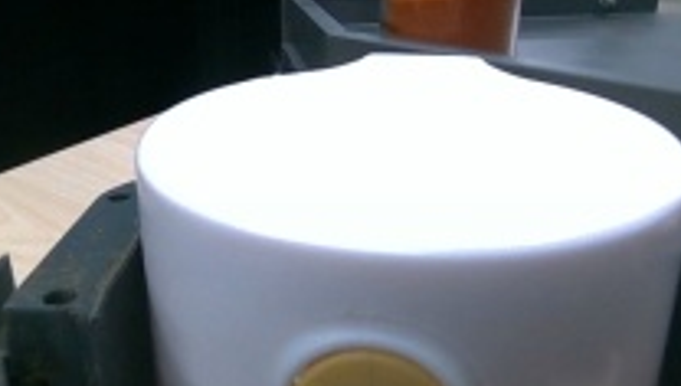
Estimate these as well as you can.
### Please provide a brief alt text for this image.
Close-up of a rounded white object beside dark grey parts

### Find the depth of pixel (260, 318). Report lengths in mm. Return JSON.
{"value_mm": 68}

### In this image, which is closer: pixel (184, 8) or pixel (509, 220)? Return JSON.
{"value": "pixel (509, 220)"}

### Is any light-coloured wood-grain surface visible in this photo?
Yes, a light wood-grain surface is visible on the left.

### what is distance between pixel (220, 171) and the white container at (414, 328)
Report lengths in mm. Return JSON.
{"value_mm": 26}

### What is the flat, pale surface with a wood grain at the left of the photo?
A tabletop or similar wooden surface

### What depth does the camera see the white container at (414, 328) at (mm)? Return JSON.
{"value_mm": 64}

